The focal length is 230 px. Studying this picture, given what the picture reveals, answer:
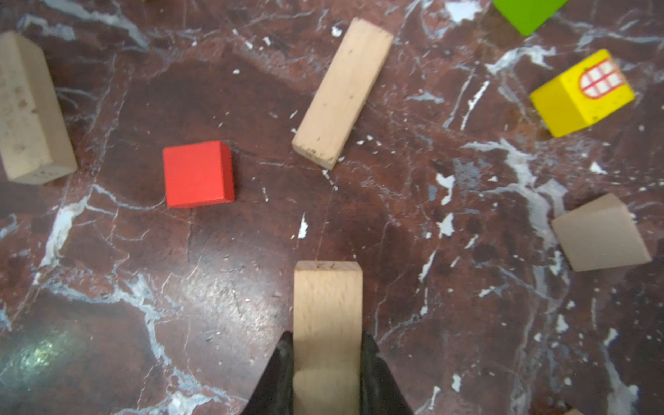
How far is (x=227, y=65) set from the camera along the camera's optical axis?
14.2 centimetres

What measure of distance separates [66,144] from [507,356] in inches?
11.00

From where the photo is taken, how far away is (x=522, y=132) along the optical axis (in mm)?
139

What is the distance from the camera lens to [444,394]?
0.131 metres

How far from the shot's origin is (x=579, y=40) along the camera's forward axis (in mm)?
142

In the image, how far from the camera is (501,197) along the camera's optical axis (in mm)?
137

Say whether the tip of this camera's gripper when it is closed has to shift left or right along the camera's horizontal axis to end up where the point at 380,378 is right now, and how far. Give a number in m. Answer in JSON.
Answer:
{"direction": "right", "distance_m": 0.018}

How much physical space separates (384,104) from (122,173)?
6.31 inches

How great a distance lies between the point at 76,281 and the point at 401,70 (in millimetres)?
224

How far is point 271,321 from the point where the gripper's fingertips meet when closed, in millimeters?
49

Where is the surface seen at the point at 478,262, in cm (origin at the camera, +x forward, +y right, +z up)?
(13.5, 9.0, -2.9)

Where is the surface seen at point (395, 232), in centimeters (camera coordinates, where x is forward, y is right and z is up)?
(13.6, 4.2, -1.3)

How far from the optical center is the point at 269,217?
0.449 feet

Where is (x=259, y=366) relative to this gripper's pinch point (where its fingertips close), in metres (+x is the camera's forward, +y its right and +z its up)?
(0.038, -0.035, -0.033)

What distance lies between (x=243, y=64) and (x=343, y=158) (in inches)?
3.20

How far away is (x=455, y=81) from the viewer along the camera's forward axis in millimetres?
141

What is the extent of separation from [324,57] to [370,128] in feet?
0.163

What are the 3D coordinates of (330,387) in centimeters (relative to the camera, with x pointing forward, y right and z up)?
(8.4, 0.3, -6.0)

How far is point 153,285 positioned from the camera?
0.135 meters

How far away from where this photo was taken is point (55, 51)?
14.3 cm

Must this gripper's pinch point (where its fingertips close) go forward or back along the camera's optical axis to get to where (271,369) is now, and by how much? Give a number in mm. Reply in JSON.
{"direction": "back", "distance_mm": 22}

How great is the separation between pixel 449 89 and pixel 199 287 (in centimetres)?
18.4
